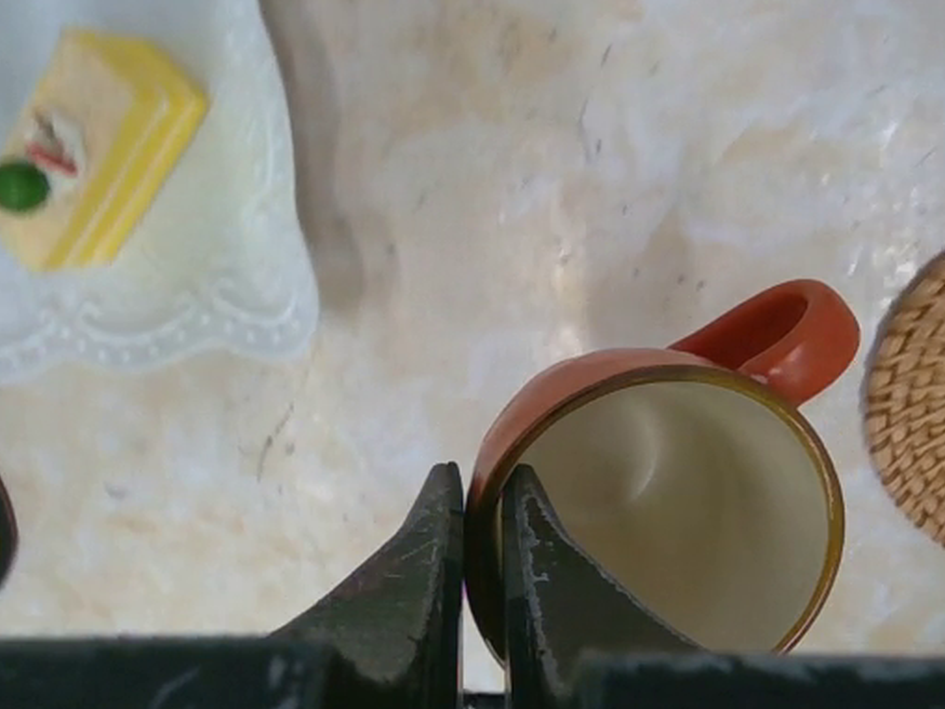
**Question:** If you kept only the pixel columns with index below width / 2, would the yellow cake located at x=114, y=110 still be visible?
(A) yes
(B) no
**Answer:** (A)

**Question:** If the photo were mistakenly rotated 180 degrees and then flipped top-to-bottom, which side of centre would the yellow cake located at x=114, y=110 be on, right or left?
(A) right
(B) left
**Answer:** (A)

